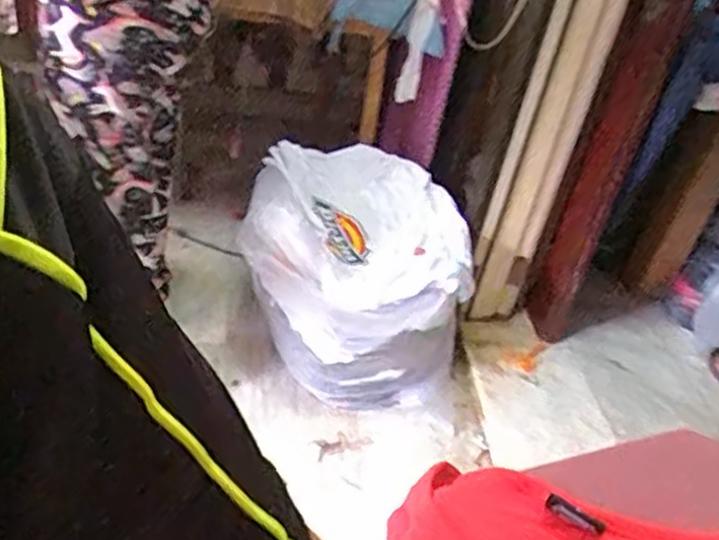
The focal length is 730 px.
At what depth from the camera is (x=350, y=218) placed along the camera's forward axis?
5.436 feet

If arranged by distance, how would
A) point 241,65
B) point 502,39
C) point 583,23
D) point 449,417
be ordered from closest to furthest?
point 583,23 < point 502,39 < point 449,417 < point 241,65

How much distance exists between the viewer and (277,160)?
1700mm

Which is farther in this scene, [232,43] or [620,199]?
[232,43]

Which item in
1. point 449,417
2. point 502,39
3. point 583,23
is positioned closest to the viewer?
point 583,23

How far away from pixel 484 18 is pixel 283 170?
55.0 centimetres

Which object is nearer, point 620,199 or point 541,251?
point 620,199

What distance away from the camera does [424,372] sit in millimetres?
1691

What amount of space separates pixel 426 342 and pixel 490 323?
1.069 feet

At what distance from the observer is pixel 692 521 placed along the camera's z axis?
20.05 inches

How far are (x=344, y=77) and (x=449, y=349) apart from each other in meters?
0.805

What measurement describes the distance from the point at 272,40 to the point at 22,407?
2167 mm

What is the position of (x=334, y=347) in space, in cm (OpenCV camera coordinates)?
(-5.1, 15.6, 147.7)

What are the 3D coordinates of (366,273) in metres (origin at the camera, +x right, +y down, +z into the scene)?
(0.015, 0.008, 1.580)

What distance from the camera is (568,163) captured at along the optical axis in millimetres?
1561

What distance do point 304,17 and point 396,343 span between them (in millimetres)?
771

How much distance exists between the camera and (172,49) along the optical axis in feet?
3.870

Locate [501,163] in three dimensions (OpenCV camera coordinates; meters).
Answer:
(0.328, -0.245, 1.697)

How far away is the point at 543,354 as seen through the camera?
183.0cm

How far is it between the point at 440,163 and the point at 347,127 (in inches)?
12.80

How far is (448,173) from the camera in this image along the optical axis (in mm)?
1837

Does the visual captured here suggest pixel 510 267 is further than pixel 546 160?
Yes

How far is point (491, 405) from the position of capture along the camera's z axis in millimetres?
1723
